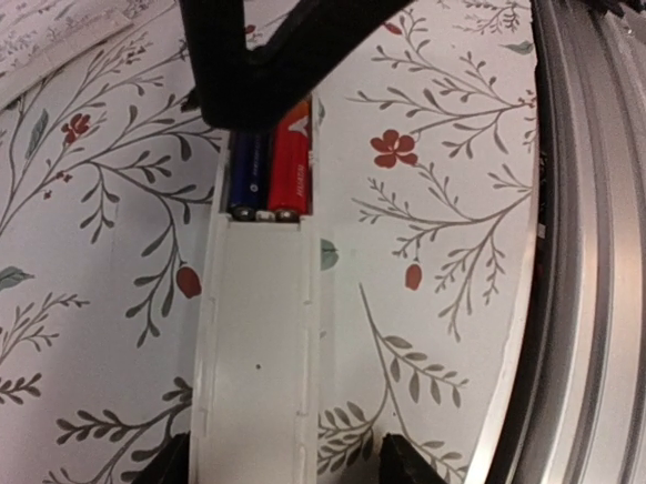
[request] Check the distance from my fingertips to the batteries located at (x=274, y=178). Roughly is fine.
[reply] Looks like 7 centimeters.
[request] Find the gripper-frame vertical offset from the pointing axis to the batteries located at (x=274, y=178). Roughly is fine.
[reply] In the gripper's own frame, the vertical correction needed to align with the batteries located at (x=274, y=178) is 6 centimeters up.
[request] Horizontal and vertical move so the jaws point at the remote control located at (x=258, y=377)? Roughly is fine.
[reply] Translate 1 centimeter to the left and 3 centimeters up.
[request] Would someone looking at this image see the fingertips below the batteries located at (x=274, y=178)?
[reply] Yes.
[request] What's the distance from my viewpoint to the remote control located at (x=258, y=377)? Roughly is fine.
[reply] I'd say 8 centimeters.
